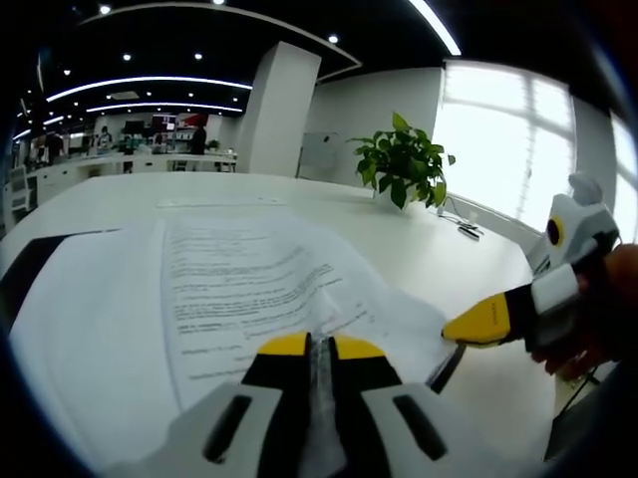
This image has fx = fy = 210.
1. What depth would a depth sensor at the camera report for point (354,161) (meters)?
about 2.87 m
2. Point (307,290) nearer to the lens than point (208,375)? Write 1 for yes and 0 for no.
0
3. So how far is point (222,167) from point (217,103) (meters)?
about 3.03 m
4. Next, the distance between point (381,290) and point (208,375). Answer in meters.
about 0.15 m
